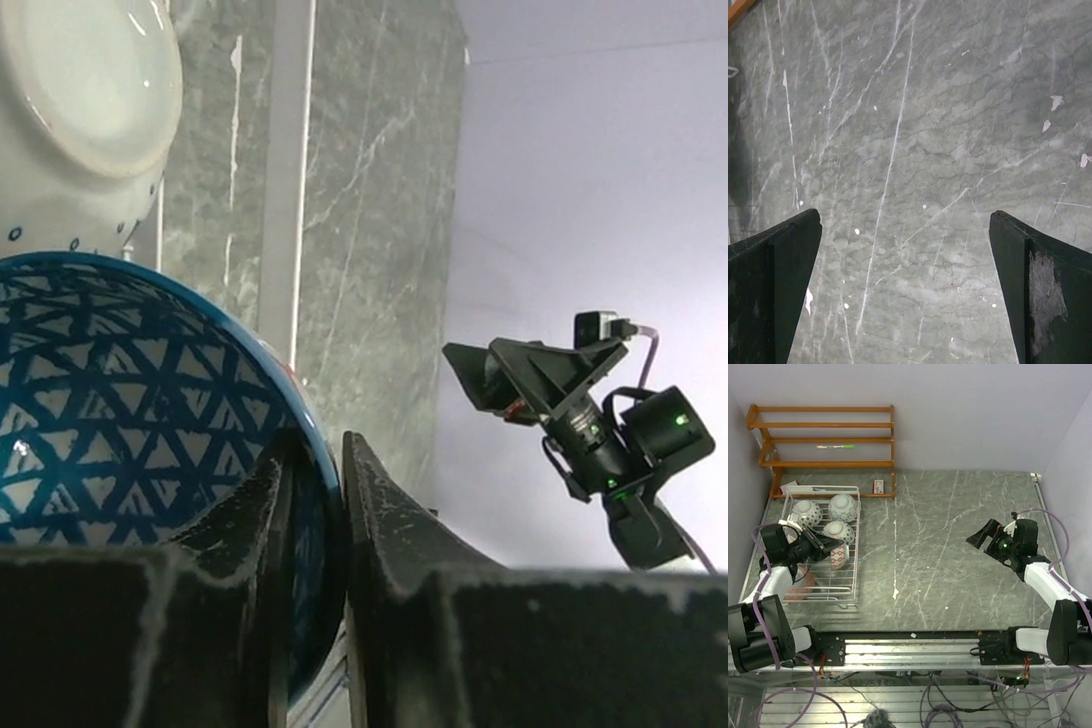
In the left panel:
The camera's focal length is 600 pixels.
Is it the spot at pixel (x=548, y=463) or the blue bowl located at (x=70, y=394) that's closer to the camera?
The nearer one is the blue bowl located at (x=70, y=394).

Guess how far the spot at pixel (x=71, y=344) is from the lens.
Somewhere near 15.6 centimetres.

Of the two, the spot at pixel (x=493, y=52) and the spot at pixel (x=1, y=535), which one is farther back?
The spot at pixel (x=493, y=52) is farther.

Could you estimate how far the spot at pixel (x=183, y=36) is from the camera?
Roughly 28.5 centimetres from the viewpoint.

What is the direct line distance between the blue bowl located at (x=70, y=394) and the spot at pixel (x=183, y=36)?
I get 20.9 centimetres.

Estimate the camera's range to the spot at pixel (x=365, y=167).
54.0 centimetres, roughly.

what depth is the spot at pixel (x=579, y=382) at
54.0 centimetres.

